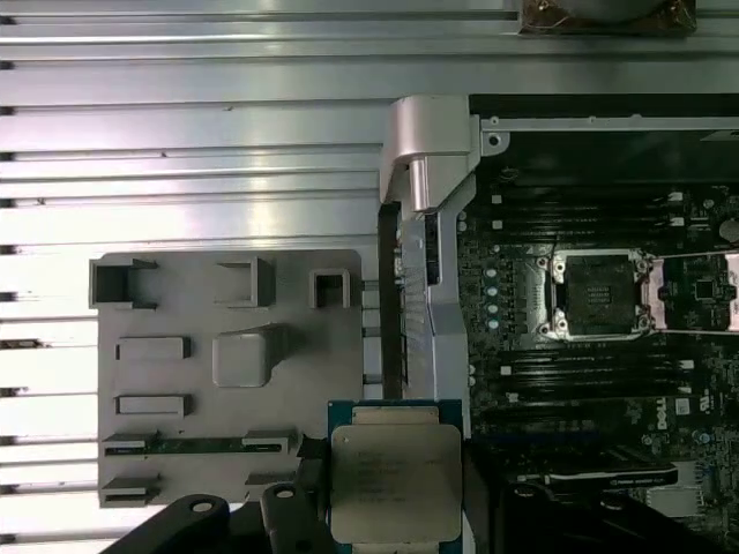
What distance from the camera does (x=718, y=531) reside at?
0.38 meters

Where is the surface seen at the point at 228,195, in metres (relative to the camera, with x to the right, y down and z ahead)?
(-0.119, -0.075, 0.391)

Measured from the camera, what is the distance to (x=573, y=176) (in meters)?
0.36

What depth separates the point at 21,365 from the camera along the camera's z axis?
37.8 cm

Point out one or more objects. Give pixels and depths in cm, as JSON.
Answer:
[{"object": "cpu", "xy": [395, 480], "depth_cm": 14.9}]

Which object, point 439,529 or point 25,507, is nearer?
point 439,529

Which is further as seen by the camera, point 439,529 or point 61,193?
point 61,193

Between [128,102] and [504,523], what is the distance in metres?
0.43

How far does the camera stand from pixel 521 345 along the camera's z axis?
37.6 centimetres

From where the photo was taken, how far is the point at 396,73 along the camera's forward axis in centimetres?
39.9

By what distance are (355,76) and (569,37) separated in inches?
7.87

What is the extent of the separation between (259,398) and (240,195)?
0.17m

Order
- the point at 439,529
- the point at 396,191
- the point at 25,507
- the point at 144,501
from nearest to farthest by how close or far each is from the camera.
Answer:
the point at 439,529, the point at 396,191, the point at 144,501, the point at 25,507

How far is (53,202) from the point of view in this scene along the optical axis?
15.26 inches

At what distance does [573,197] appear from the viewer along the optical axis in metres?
0.38

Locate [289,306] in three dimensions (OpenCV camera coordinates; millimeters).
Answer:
(-65, 19, 382)

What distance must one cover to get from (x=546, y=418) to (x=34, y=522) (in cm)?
43.2

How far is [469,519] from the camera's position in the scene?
0.14 metres
